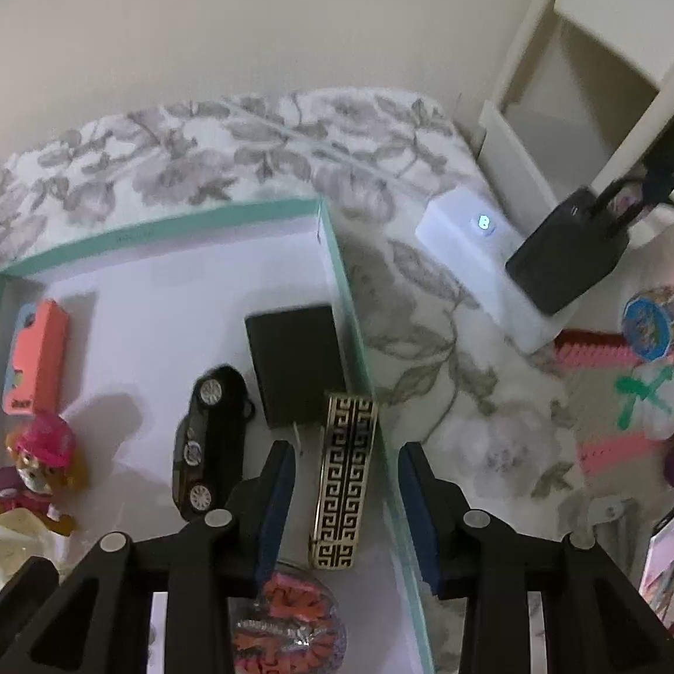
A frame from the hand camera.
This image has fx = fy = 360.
Query: Do you know how wide the black box near column 299, row 362 is? Report lengths in cm. Reply in plain English.
Result: Somewhere near 4.0 centimeters.
Query: Now find how far the black adapter near column 568, row 257 is from the black-and-gold patterned box near column 343, row 480. Report lengths in cm. Reply in plain English.
Result: Estimated: 15.3 centimeters.
Query: Estimate the camera's range to the black toy car near column 208, row 441. Report lengths in cm. Reply in plain English.
Result: 13.8 centimeters, roughly.
Query: Give the depth of the black box near column 299, row 362 relative to the camera. Report lengths in cm. Reply in plain English.
Result: About 16.1 centimeters from the camera.
